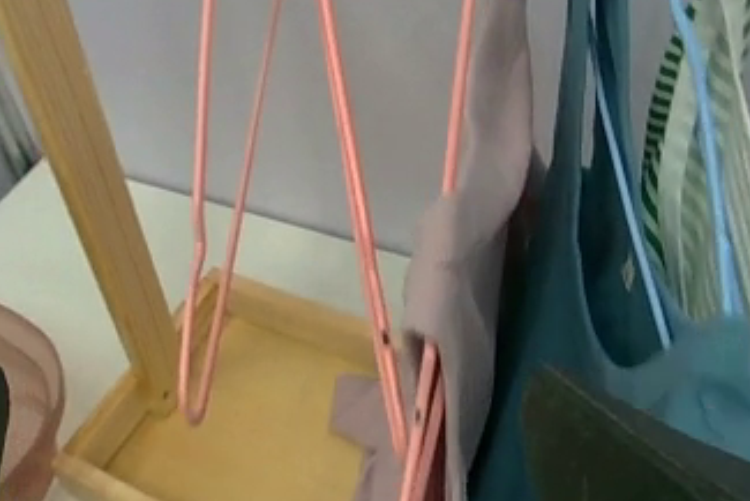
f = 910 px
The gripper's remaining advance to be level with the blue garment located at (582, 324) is 7 inches.
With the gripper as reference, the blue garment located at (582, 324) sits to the right.
